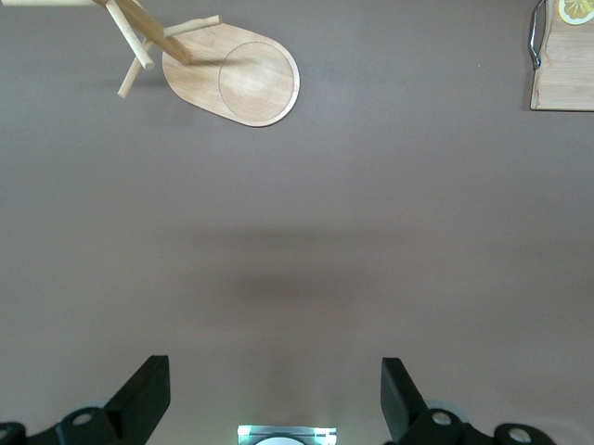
Question: Which one is more distant from the lens: point (126, 408) or point (154, 209)?
Answer: point (154, 209)

Question: For point (181, 431) and point (414, 97), whose distance to the camera is larger?
Answer: point (181, 431)

Question: Point (558, 413) or point (332, 67), farther from camera?
Answer: point (558, 413)

Question: the depth at point (568, 69) in mm?
Answer: 552 millimetres

Question: Could you tell me how far apart point (332, 67) and point (568, 69) really are in mm?
Answer: 364 millimetres

Question: How far are point (181, 431) and point (154, 209) from each other in mm?
Answer: 453 millimetres

Question: I need the actual distance from point (558, 413) to point (126, 408), not the on-screen one. In mm, please.
Answer: 877 millimetres

